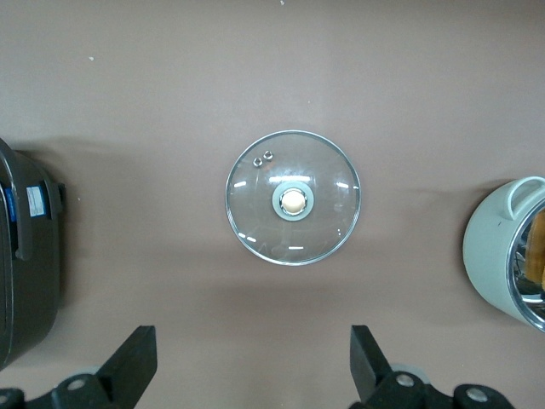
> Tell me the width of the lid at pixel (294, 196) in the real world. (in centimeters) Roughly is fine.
Approximately 24 centimeters.
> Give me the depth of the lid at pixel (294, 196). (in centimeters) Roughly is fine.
Looks like 57 centimeters.
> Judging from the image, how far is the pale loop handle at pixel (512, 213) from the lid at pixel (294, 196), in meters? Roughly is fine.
Straight line: 0.33 meters.
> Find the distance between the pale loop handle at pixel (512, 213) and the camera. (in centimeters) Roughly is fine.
The camera is 48 centimeters from the pale loop handle at pixel (512, 213).
